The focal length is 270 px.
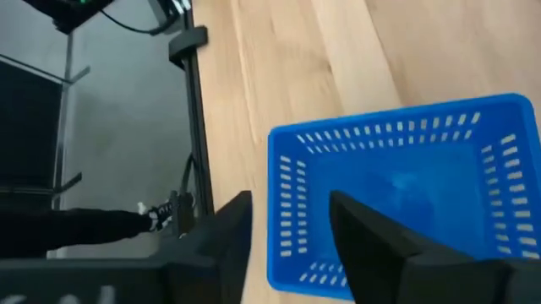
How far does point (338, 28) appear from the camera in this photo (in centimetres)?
26.1

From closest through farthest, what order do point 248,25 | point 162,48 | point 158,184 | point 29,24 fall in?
point 248,25 → point 158,184 → point 162,48 → point 29,24

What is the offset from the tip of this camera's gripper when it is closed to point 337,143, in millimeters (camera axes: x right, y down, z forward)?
(42, -27, 103)

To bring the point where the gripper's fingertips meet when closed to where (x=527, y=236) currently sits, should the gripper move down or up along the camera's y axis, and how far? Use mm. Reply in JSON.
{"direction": "down", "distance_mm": 26}

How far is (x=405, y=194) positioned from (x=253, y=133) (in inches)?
5.84

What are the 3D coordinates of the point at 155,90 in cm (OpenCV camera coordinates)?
(-71.0, -39.4, 169.3)

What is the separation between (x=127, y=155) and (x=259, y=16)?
1617mm

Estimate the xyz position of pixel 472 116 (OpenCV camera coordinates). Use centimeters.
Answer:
(11.8, -2.2, 15.7)

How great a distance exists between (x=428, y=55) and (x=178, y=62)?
0.928ft

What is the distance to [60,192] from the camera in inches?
73.28

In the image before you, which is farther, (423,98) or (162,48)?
(162,48)

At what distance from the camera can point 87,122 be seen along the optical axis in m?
1.94

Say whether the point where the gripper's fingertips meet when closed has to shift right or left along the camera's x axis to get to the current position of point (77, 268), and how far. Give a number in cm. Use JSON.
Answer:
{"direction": "left", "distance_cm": 3.5}

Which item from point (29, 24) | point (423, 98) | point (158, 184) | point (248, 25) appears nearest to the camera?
point (423, 98)

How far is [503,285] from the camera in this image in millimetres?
37

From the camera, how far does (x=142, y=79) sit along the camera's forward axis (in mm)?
1774

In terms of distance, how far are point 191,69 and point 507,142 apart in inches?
12.22

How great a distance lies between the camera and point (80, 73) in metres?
2.13

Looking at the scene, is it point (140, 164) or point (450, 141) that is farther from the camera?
point (140, 164)

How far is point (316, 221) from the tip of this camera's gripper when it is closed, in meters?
0.13

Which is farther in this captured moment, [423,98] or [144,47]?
[144,47]

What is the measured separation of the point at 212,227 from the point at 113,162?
1.90m

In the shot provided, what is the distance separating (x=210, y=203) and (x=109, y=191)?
65.61 inches

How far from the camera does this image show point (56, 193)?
1.84 metres

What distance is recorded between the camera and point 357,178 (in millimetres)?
222

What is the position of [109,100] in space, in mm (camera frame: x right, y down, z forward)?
(-1107, -375, 1881)

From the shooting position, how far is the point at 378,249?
6.9cm
